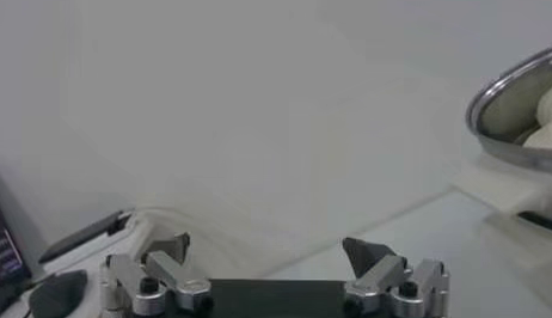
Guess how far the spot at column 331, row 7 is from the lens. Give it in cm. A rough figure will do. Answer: 62 cm
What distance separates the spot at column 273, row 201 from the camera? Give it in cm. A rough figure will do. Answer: 72 cm
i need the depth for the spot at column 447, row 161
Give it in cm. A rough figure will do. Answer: 70 cm
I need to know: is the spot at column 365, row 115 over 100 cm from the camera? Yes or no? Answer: no
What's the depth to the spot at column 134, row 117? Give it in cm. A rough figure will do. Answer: 67 cm
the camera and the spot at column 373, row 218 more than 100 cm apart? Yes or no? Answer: no
